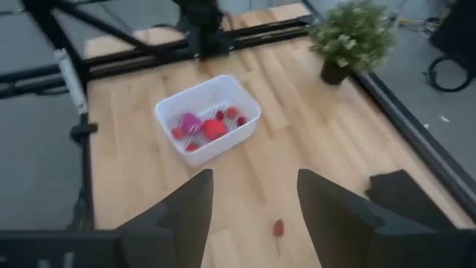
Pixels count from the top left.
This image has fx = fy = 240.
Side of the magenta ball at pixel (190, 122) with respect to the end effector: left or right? Left.
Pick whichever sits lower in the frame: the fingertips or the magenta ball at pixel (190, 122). The fingertips.
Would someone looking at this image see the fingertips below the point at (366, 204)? No.
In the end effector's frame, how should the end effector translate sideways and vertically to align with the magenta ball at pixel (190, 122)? Left 11.4 cm / down 10.7 cm.
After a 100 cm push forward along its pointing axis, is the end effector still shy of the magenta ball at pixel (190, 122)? No.
